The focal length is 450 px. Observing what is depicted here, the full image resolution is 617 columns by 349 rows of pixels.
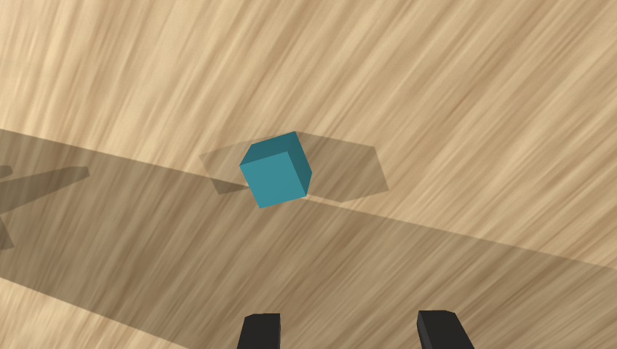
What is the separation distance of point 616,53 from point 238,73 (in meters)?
0.171

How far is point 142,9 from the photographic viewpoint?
21.3 centimetres

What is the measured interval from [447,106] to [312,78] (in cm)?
6.6

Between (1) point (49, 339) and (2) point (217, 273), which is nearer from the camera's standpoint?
(2) point (217, 273)

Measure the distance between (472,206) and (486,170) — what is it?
22 mm

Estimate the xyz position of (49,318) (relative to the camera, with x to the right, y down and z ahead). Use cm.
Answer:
(-18.5, 10.3, 32.3)

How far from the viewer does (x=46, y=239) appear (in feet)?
0.946

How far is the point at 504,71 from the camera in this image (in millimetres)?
206

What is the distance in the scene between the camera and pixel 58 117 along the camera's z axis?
0.246 metres

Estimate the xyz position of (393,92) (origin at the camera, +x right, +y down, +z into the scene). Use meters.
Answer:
(0.041, -0.039, 0.217)

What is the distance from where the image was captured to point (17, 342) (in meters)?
0.340

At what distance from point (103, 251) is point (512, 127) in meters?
0.250

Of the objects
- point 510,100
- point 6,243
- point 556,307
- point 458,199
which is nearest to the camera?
point 510,100

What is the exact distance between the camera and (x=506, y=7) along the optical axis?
19.4 centimetres

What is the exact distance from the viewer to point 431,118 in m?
0.221

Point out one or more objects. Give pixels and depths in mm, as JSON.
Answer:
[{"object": "cube", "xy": [276, 170], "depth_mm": 216}]

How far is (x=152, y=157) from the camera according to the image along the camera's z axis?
9.86 inches

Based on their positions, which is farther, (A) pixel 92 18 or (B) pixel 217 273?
(B) pixel 217 273
